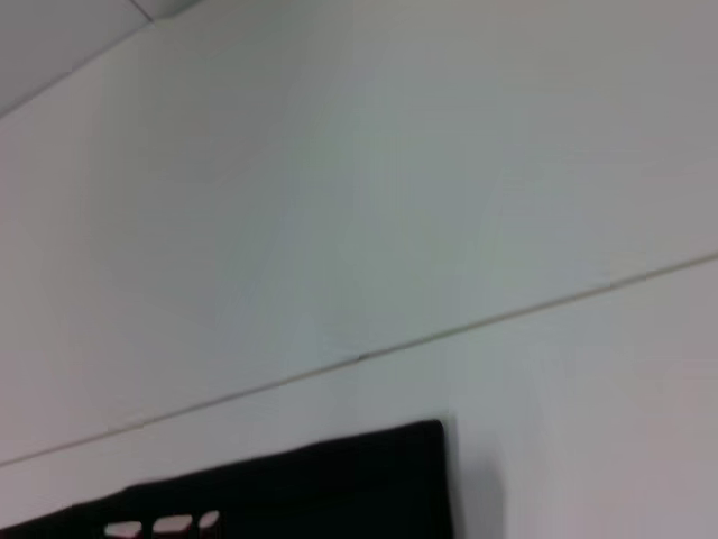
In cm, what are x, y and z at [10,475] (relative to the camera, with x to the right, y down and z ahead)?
(-30.3, 17.4, 58.4)

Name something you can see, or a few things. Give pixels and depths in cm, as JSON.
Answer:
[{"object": "black shirt", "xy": [338, 484], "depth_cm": 39.7}]

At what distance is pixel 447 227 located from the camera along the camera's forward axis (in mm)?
456

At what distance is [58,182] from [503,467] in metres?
0.69

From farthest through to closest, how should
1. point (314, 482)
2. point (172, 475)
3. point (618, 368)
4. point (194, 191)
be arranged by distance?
point (194, 191) > point (172, 475) > point (314, 482) > point (618, 368)

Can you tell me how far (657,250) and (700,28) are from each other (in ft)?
0.53

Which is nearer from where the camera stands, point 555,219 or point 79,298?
point 555,219

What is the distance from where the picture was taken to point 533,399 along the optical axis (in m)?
0.36

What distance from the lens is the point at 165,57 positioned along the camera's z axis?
849mm

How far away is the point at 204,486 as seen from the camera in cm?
45.3

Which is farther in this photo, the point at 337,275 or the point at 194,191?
the point at 194,191

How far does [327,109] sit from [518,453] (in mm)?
364

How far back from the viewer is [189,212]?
639 millimetres

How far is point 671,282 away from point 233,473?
0.950ft

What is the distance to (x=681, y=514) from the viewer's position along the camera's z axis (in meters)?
0.30

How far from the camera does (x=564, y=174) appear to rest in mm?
426

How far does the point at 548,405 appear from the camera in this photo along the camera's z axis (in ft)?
1.17

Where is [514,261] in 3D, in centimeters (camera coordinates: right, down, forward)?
(9.0, -0.6, 41.3)
